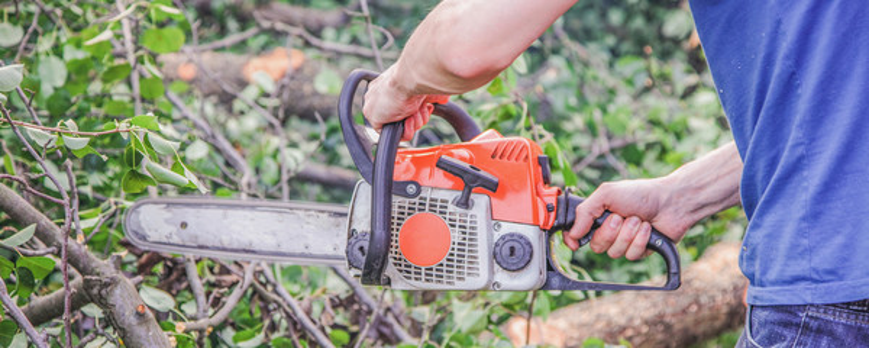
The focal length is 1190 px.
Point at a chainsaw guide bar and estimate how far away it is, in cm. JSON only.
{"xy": [241, 229], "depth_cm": 173.4}
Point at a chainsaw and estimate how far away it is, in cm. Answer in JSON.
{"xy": [403, 218], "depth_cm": 156.7}
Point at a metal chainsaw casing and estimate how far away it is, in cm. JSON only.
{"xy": [461, 248], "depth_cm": 156.4}
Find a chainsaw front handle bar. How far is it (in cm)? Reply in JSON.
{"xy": [385, 168], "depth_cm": 150.4}
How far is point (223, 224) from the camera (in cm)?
173.5
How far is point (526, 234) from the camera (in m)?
1.573
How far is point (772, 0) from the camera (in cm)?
130.6
